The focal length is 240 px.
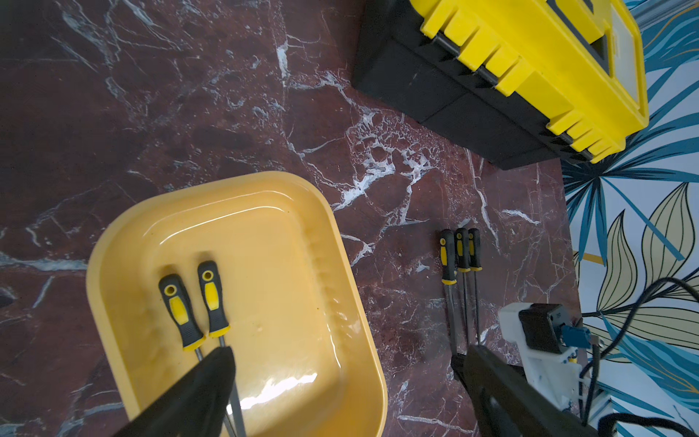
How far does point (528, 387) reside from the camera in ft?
0.230

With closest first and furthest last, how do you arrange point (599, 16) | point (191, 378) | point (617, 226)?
point (191, 378), point (599, 16), point (617, 226)

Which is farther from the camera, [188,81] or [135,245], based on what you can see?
[188,81]

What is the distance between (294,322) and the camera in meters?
0.252

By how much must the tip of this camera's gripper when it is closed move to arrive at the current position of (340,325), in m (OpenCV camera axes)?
(-0.008, 0.055, 0.160)

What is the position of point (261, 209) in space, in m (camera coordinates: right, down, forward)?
(-0.089, -0.008, 0.248)

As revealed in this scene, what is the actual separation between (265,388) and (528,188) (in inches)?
21.94

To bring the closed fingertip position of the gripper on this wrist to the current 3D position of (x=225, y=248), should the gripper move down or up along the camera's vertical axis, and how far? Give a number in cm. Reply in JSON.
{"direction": "up", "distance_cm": 2.3}

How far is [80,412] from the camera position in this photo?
178 mm

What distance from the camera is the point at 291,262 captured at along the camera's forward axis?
257 millimetres

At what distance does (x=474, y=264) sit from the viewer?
0.379m

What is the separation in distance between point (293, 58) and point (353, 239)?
0.213m

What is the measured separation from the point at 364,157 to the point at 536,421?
28.7cm

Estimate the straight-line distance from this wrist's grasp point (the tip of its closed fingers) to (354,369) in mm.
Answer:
177

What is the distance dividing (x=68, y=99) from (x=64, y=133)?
1.05 inches

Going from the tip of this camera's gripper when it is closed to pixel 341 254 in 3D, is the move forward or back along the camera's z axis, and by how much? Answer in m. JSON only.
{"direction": "forward", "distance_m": 0.121}

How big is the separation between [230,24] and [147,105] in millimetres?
119

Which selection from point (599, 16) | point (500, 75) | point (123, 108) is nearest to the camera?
point (123, 108)

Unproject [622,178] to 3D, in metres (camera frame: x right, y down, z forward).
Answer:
(0.587, -0.078, 0.523)

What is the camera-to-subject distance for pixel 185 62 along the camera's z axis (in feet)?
0.774

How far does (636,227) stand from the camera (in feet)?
1.666

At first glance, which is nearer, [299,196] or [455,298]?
[299,196]

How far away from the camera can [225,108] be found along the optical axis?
0.248 meters

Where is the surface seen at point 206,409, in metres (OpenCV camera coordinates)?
(-0.046, 0.058, 0.079)

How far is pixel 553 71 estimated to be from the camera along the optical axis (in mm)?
240

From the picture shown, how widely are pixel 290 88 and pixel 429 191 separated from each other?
0.761 feet

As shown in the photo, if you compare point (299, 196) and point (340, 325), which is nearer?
point (299, 196)
